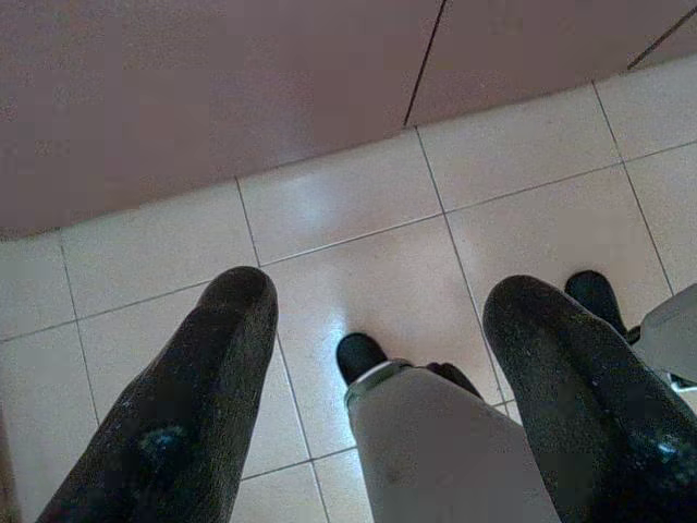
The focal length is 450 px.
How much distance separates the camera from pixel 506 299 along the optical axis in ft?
0.32

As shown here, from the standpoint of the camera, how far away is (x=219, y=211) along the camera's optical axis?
2.205 ft

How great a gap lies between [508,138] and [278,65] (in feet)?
1.40

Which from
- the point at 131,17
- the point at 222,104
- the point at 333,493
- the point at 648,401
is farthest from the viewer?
the point at 333,493

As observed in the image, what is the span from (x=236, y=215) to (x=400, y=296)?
278 mm

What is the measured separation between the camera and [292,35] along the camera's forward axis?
0.37m

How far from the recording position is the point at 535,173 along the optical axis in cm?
68.5

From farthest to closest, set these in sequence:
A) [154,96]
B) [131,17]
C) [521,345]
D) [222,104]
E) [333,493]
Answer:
[333,493] > [222,104] > [154,96] > [131,17] > [521,345]

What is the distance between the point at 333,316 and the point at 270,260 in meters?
0.13

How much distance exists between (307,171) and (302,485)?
466mm

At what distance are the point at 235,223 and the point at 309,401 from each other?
0.947 feet

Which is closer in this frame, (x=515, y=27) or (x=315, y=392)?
(x=515, y=27)

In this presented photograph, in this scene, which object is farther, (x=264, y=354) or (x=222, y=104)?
(x=222, y=104)

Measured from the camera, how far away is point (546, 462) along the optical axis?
0.08 metres

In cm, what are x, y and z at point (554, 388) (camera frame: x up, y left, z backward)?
(-2.2, -3.5, -7.4)

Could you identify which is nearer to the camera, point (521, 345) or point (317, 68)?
point (521, 345)

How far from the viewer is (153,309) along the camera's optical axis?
2.168ft

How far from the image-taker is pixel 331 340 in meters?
0.66

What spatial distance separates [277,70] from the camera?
0.41 meters

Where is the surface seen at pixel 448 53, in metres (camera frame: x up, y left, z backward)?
(0.218, -0.104, -0.470)

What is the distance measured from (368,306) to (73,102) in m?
0.44

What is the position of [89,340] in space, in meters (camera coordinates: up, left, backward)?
(-0.124, 0.393, -0.659)

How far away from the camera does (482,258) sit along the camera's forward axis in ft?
2.21
